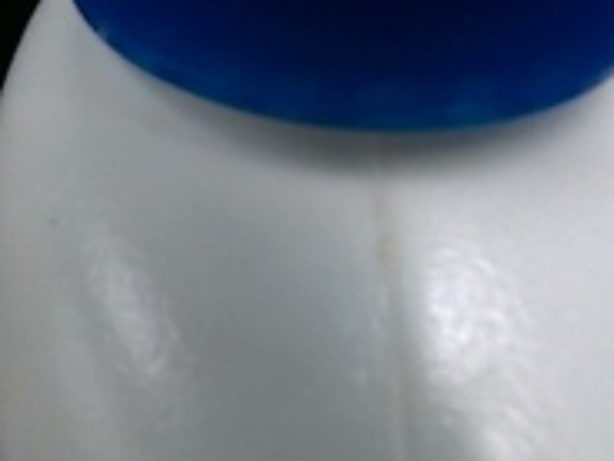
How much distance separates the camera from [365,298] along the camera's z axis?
0.190ft

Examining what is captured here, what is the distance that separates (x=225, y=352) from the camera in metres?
0.056

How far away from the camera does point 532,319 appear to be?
61 mm

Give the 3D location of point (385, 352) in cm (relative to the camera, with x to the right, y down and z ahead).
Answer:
(0.6, 0.9, 5.6)

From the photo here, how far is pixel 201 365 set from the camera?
0.056 m

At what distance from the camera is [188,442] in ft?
0.177

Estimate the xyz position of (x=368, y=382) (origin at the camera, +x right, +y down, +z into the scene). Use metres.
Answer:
(0.004, 0.011, 0.055)

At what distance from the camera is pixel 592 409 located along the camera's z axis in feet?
0.195

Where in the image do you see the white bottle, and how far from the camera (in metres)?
[355,369], 0.056 metres

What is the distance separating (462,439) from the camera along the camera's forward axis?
0.179 feet

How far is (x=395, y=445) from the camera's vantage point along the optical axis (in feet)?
0.177

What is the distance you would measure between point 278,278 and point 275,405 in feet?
0.033
